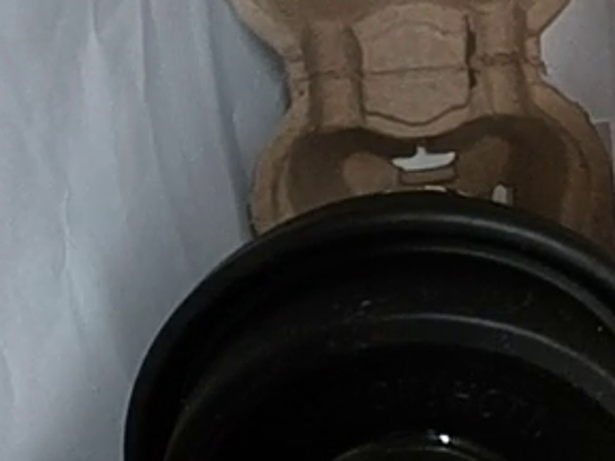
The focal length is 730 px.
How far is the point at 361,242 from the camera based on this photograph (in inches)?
3.61

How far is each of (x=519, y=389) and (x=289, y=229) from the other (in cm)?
3.5

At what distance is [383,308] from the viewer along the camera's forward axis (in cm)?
8.1

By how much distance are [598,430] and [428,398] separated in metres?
0.020

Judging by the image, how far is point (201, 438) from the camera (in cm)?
8.5

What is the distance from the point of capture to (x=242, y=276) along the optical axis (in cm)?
9.4

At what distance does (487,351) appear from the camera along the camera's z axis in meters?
0.078

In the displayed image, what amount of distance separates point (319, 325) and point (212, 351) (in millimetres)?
21

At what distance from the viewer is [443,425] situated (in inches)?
3.25

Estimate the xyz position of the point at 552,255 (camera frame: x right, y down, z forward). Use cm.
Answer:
(3.0, 0.3, 8.7)

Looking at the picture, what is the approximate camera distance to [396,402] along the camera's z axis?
3.23 inches

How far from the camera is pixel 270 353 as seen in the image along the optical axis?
0.268 ft

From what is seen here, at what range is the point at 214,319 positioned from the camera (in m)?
0.096

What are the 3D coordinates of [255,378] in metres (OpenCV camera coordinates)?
(-0.006, 0.017, 0.082)

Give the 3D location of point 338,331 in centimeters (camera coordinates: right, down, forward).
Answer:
(0.3, 1.1, 8.0)
